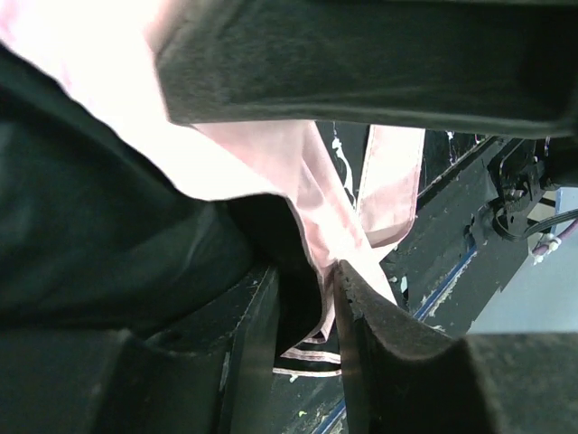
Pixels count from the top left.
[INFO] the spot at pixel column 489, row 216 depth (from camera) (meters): 0.300
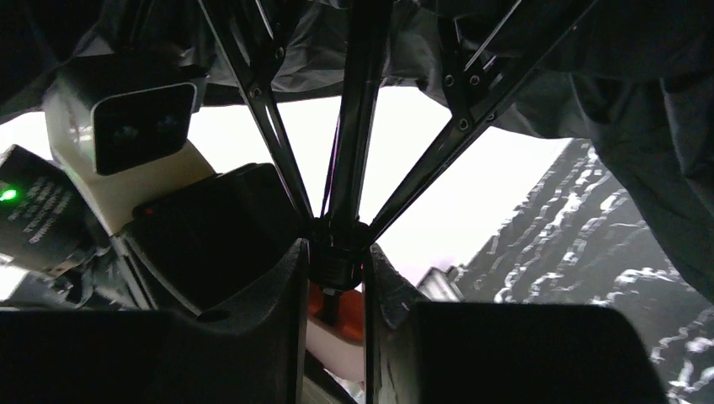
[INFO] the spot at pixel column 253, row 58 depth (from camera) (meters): 0.105
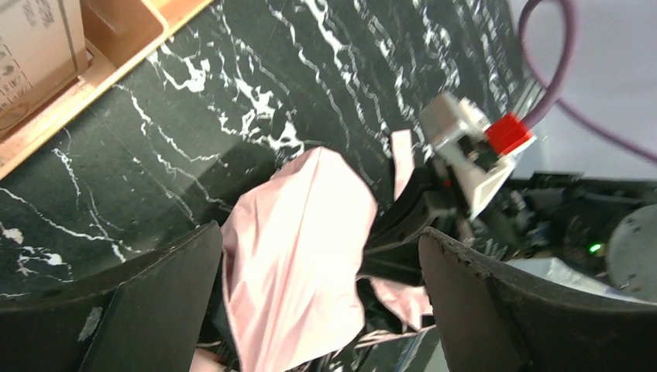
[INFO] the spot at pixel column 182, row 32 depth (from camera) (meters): 0.217
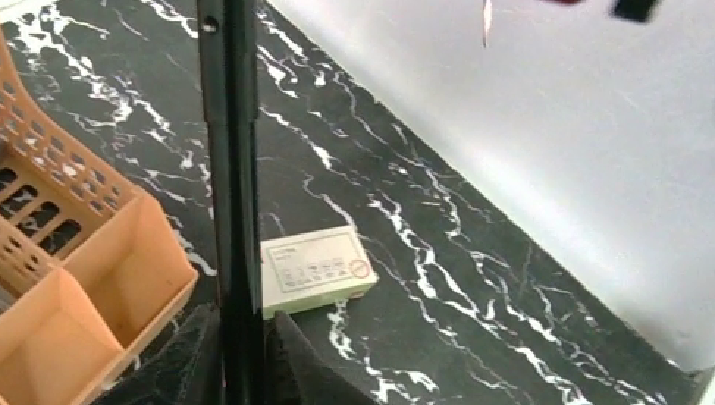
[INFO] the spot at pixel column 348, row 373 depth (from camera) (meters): 0.517
